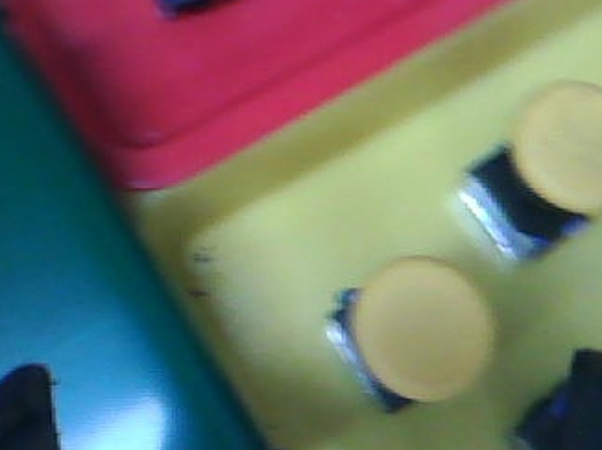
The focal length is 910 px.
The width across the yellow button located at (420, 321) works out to 4 cm.
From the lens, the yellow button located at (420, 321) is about 24 cm away.
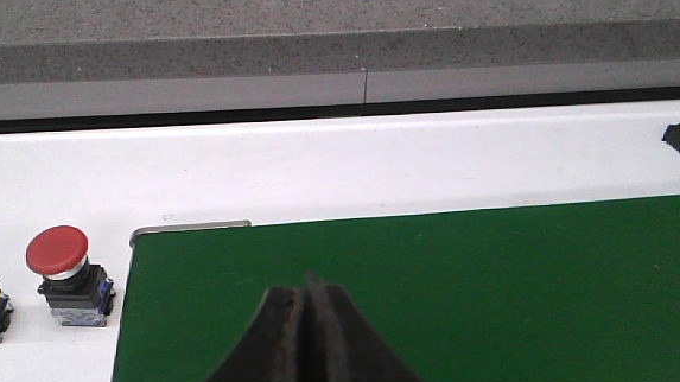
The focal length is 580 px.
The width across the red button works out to 4 cm.
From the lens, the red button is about 37 cm away.
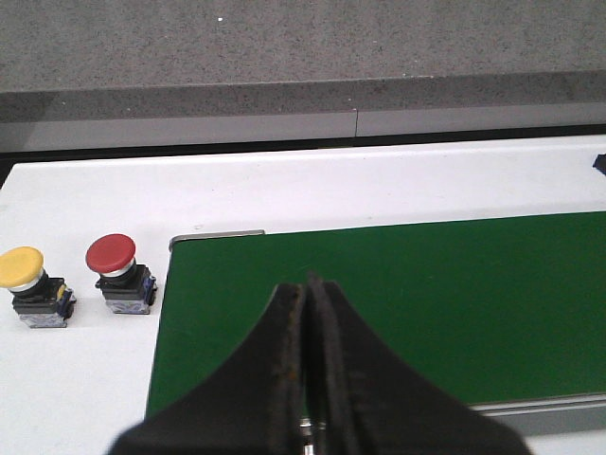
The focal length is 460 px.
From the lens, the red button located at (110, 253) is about 37 cm away.
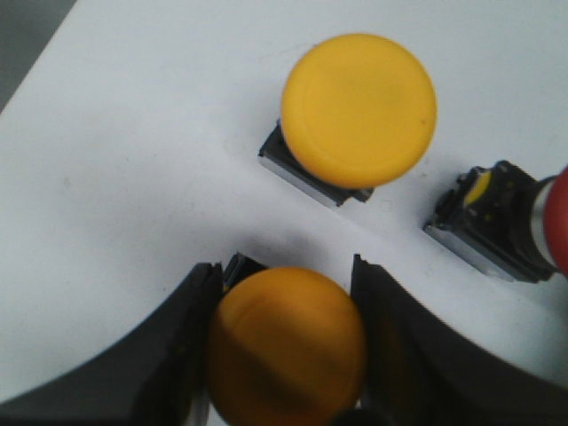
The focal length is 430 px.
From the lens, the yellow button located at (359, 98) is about 11 cm away.
